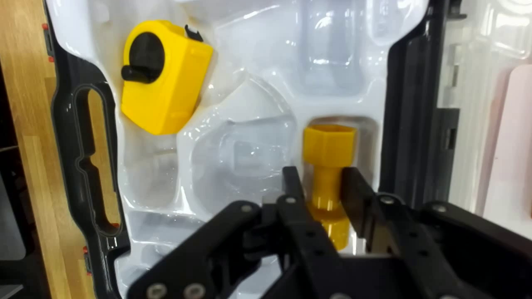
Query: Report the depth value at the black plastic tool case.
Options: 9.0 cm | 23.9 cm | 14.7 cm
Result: 14.7 cm
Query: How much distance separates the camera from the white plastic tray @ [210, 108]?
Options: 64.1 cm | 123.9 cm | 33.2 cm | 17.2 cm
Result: 17.2 cm
